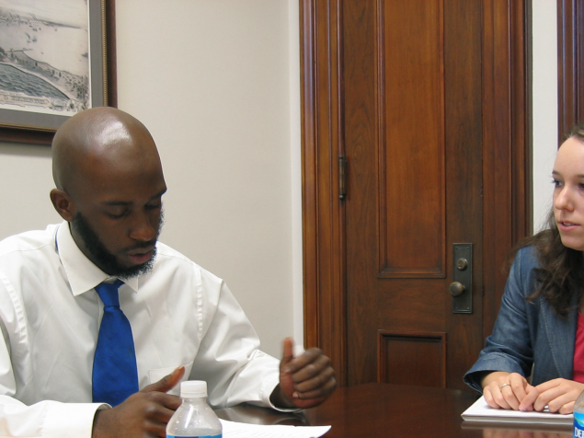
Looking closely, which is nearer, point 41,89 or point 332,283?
point 41,89

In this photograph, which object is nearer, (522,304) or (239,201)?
(522,304)

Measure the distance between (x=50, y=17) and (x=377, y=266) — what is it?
1557 mm

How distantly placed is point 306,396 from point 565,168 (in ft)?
2.96

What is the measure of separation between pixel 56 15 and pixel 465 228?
5.47 feet

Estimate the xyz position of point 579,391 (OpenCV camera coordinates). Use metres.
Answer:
(0.59, 0.35, 1.33)

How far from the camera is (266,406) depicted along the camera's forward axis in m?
1.52

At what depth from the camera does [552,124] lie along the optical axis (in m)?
2.35

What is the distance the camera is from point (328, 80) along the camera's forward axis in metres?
2.95

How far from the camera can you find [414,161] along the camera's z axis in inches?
107

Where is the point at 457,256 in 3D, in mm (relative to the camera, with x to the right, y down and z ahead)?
(657, 148, 2599)

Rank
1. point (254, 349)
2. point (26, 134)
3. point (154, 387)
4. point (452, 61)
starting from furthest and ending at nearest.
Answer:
1. point (452, 61)
2. point (26, 134)
3. point (254, 349)
4. point (154, 387)

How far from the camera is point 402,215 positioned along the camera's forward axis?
2.74 m

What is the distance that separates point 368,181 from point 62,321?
1.65m

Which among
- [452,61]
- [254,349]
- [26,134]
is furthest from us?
[452,61]

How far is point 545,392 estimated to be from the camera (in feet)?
4.39

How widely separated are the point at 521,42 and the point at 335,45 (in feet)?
2.77

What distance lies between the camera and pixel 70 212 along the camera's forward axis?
151 centimetres

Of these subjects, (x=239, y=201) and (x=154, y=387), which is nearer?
(x=154, y=387)

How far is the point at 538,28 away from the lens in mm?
2399

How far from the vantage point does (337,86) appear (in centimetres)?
293

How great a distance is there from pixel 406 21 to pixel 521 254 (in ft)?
4.10

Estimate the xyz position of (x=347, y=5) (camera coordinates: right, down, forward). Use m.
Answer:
(0.24, -0.94, 2.92)
